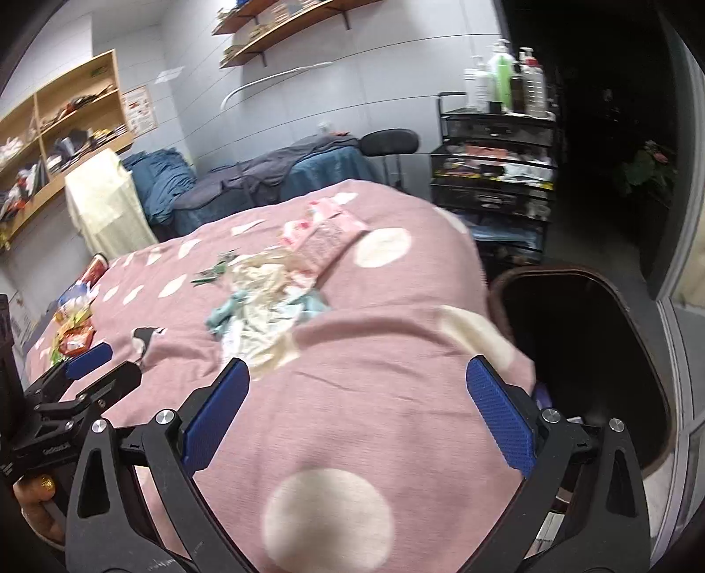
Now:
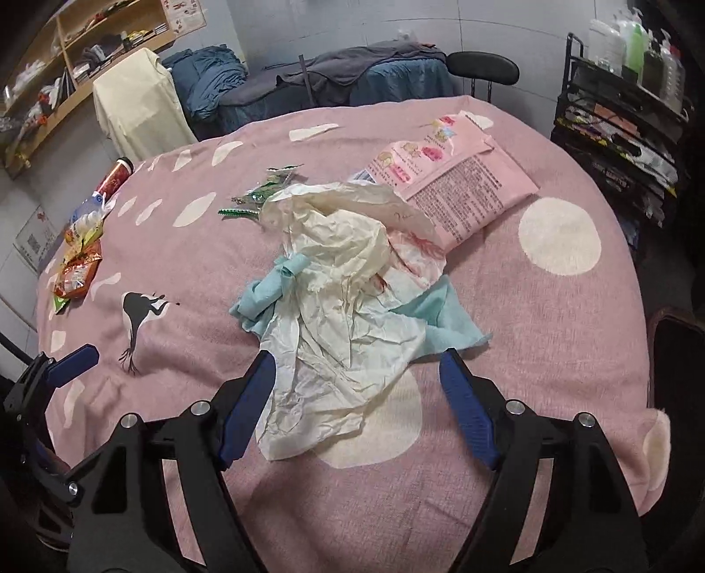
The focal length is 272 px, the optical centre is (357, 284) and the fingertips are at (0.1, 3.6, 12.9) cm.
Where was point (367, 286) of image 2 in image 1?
[276, 295]
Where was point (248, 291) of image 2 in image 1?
[214, 312]
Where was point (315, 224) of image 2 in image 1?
[251, 273]
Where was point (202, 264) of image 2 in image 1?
[184, 309]
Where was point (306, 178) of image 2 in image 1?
[242, 255]
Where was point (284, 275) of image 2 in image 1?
[234, 299]
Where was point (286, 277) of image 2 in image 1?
[235, 300]
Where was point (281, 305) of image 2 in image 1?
[232, 316]
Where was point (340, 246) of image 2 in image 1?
[263, 279]
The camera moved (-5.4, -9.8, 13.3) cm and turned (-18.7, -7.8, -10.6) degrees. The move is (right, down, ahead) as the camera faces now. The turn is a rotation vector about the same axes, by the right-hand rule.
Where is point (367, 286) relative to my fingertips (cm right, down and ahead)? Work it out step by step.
Match in image 1: (276, 295)
Lens distortion: small
Corrected for the turn = (276, 295) rotated by (18.7, 7.8, 10.6) degrees = (320, 193)
Parallax in y = 193 - 286 = -93 px
Pixels from centre = 193 - 284 = -91 px
Depth = (focal length · move down - pixels from centre · move ahead) / parallax = (272 · (-9.8) - (-91) · 13.3) / (-93) = (-2665.6 - (-1210.3)) / (-93) = -1455.3 / (-93) = 15.6 cm
Right of the camera = (x - centre x) · depth / focal length = (367 - 357) · 15.6 / 272 = 0.6 cm
Down from the camera = (y - centre y) · depth / focal length = (286 - 284) · 15.6 / 272 = 0.1 cm
Offset = (right, down, depth) - fingertips = (0.6, 0.1, 15.6) - (0.1, 3.6, 12.9) = (0.5, -3.5, 2.7) cm
Is that point where the fingertips would close? no
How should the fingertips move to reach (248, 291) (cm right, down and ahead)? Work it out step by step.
Match in image 1: (214, 312)
Lens distortion: large, but it mostly cancels out here
Corrected for the turn = (214, 312) rotated by (18.7, 7.8, 10.6) degrees = (260, 200)
Parallax in y = 200 - 291 = -91 px
Pixels from centre = 200 - 284 = -84 px
Depth = (focal length · move down - pixels from centre · move ahead) / parallax = (272 · (-9.8) - (-84) · 13.3) / (-91) = (-2665.6 - (-1117.2)) / (-91) = -1548.4 / (-91) = 17.0 cm
Right of the camera ≈ -7.2 cm
Down from the camera ≈ 0.5 cm
Offset = (right, down, depth) - fingertips = (-7.2, 0.5, 17.0) - (0.1, 3.6, 12.9) = (-7.3, -3.1, 4.1) cm
Is that point where the fingertips would close? no
